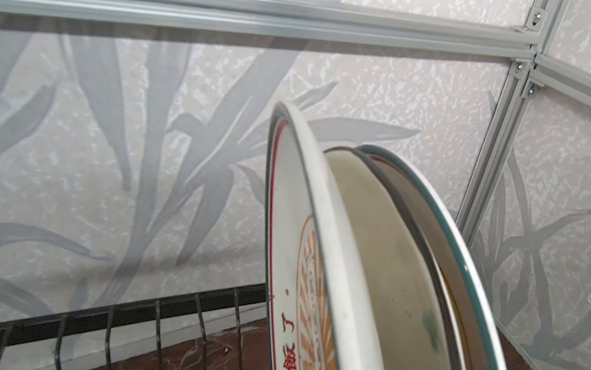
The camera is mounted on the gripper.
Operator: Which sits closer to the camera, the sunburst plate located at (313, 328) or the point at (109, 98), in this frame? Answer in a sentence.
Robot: Out of the sunburst plate located at (313, 328) and the point at (109, 98), closest to the camera is the sunburst plate located at (313, 328).
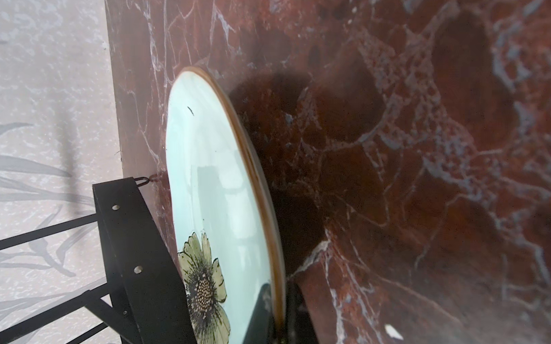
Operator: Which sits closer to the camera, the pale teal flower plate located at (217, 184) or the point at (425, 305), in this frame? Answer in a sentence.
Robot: Out of the pale teal flower plate located at (217, 184) and the point at (425, 305), closest to the camera is the point at (425, 305).
